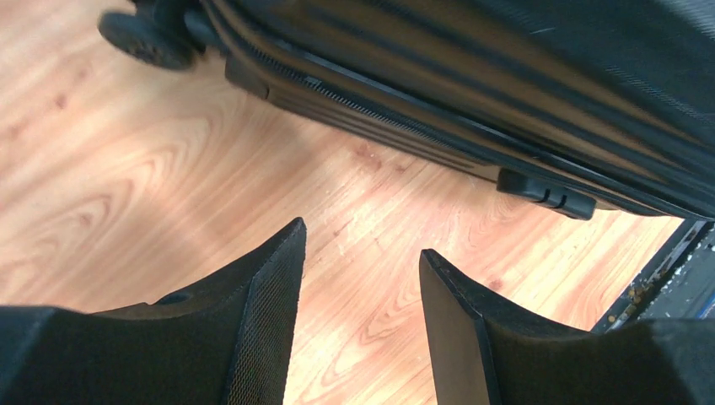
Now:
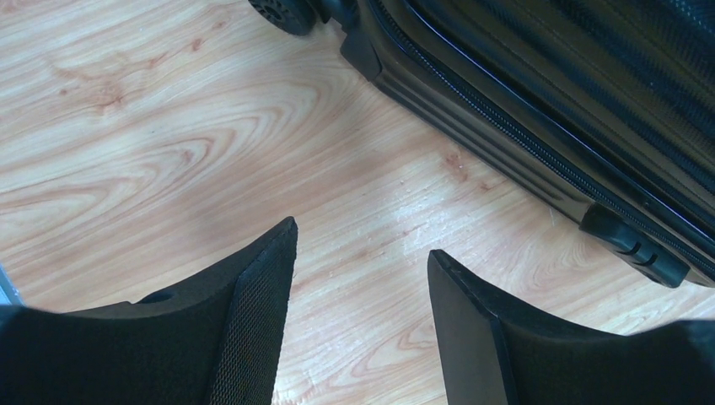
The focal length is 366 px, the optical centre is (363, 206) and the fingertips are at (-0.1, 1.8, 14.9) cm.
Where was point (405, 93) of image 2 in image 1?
[295, 104]
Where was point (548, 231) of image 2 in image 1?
[470, 194]
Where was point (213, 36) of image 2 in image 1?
[79, 89]
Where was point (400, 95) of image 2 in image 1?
[293, 106]
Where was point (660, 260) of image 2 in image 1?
[570, 198]
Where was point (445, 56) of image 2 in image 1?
[309, 67]
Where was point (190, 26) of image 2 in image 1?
[49, 84]
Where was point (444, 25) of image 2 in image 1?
[297, 39]
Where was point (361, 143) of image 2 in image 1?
[268, 158]
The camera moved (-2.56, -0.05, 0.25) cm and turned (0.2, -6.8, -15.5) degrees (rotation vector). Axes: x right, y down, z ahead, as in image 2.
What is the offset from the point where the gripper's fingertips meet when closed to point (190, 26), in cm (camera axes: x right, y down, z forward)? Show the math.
Same point in image 1: (49, 84)
Lens distortion: small
With the camera's turn undone = (49, 84) rotated by (-0.2, 6.8, 15.5) degrees = (156, 28)
Shift in x = 156 − 190 = -34 px
Pixels from centre = 156 − 363 = -207 px
Depth = (focal length × move right − pixels from centre × move ahead) / shift = (366 × (-2.56) − (-207) × 0.25) / (-34) = (-936.96 − (-51.75)) / (-34) = -885.21 / (-34) = 26.0 cm
Right of the camera ≈ -12.5 cm
Down from the camera ≈ -13.0 cm
Offset = (right, down, depth) − fingertips = (-12.5, -13.0, 26.0) − (-0.1, 1.8, 14.9) = (-12.4, -14.8, 11.1) cm
If I closed now, would that point be between the fingertips? no
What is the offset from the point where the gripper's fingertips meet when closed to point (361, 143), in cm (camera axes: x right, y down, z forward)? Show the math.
Same point in image 1: (268, 158)
Lens distortion: small
With the camera's turn undone = (268, 158) rotated by (-0.2, 6.8, 15.5) degrees = (328, 143)
Shift in x = 328 − 361 = -33 px
Pixels from centre = 328 − 363 = -35 px
Depth = (focal length × move right − pixels from centre × move ahead) / shift = (366 × (-2.56) − (-35) × 0.25) / (-33) = (-936.96 − (-8.75)) / (-33) = -928.21 / (-33) = 28.1 cm
Right of the camera = (x − centre x) × depth / focal length = (361 − 363) × 28.1 / 366 = -0.2 cm
Down from the camera = (y − centre y) × depth / focal length = (143 − 206) × 28.1 / 366 = -4.8 cm
Offset = (right, down, depth) − fingertips = (-0.2, -4.8, 28.1) − (-0.1, 1.8, 14.9) = (-0.1, -6.6, 13.2) cm
If I closed now, would that point be between the fingertips? no
